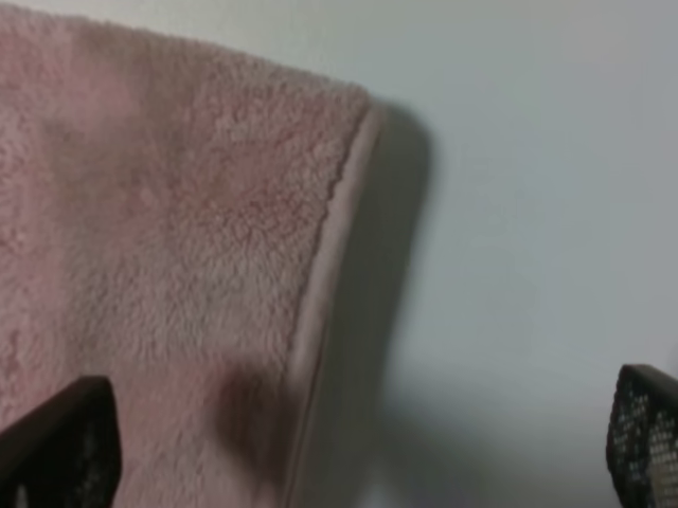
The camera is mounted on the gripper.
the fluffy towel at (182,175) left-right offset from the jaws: Left: 39 mm
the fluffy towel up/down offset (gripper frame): Up: 37 mm
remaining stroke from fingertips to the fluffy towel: 41 mm
